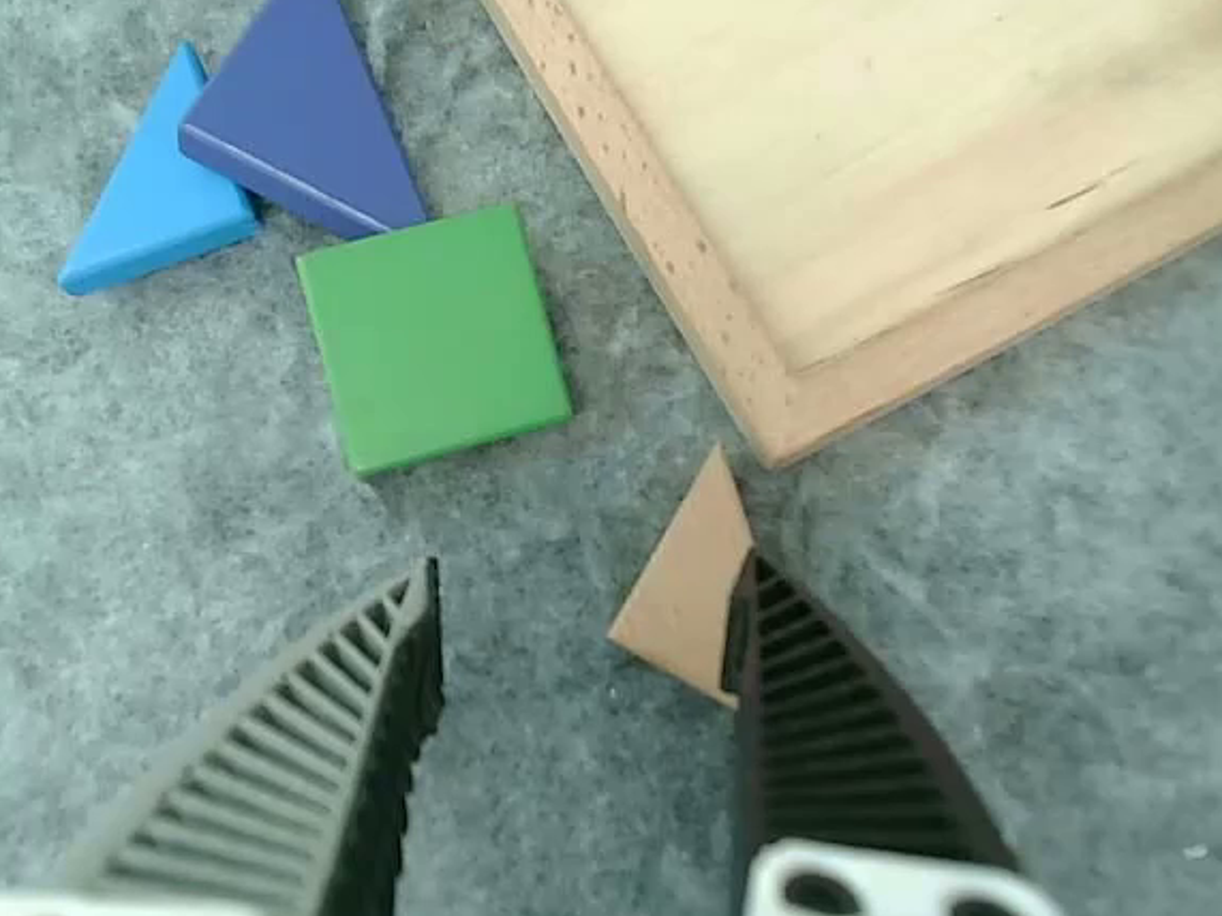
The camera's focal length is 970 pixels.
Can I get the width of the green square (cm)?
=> 3 cm
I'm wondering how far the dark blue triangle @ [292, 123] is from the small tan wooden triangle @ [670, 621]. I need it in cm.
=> 9 cm
